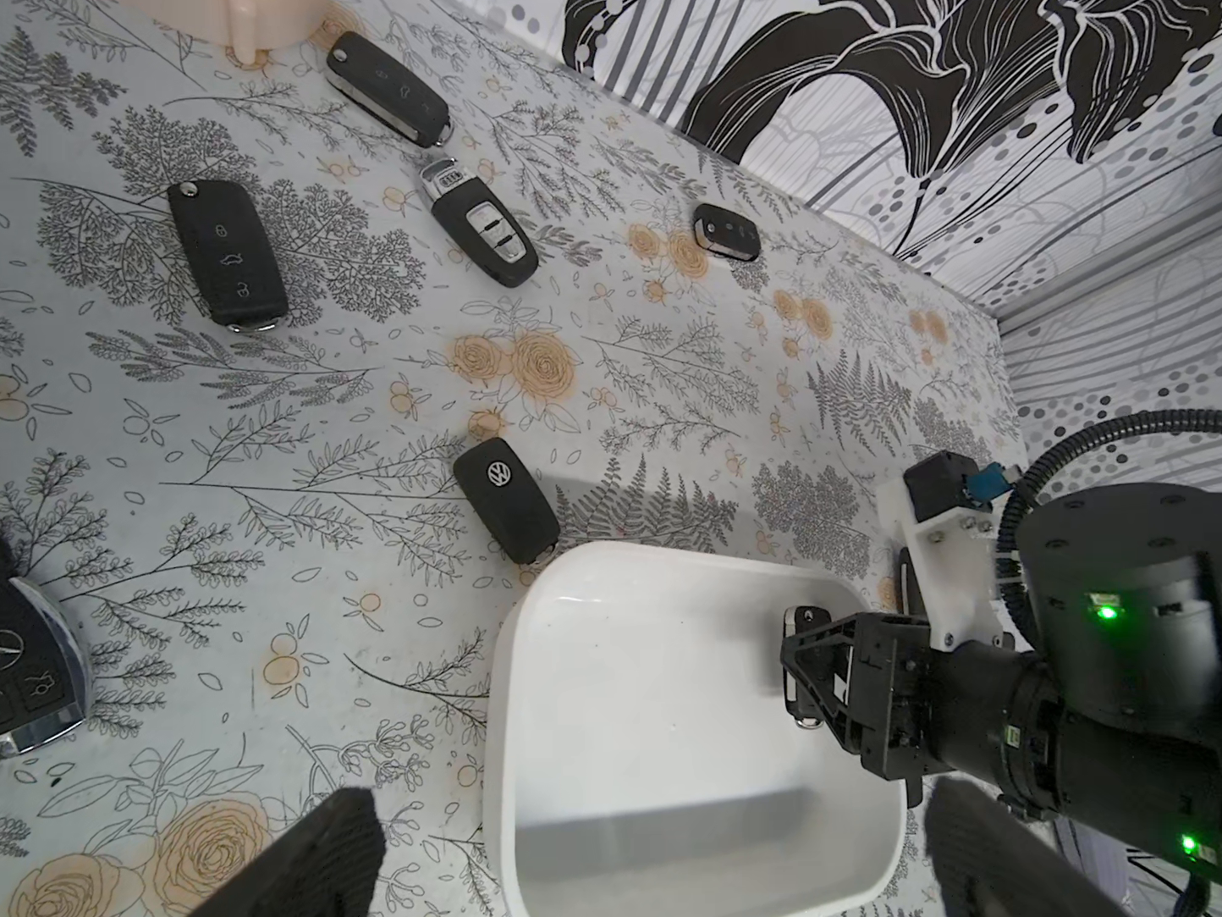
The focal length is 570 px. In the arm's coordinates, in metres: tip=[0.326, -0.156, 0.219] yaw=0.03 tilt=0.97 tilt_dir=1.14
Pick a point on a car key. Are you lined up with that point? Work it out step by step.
Car key: pixel (235, 277)
Where the gripper would land, going straight down: (392, 749)
Offset right in the image ≈ -0.098 m
Offset up in the image ≈ 0.190 m
Image right, in the arm's axes = (cos(yaw), sin(yaw)) = (cos(0.03), sin(0.03)) = (1.000, 0.030)
Image up, in the arm's axes = (-sin(yaw), cos(yaw)) = (-0.030, 1.000)
Move = offset right · image right + offset up · image up = -0.098 · (1.000, 0.030) + 0.190 · (-0.030, 1.000) = (-0.104, 0.187) m
Target = tip + move = (0.326, -0.156) + (-0.104, 0.187) = (0.222, 0.031) m
Distance to move = √((-0.104)² + 0.187²) = 0.214 m
Lined up (within 0.02 m)? 0.214 ≥ 0.02, so no
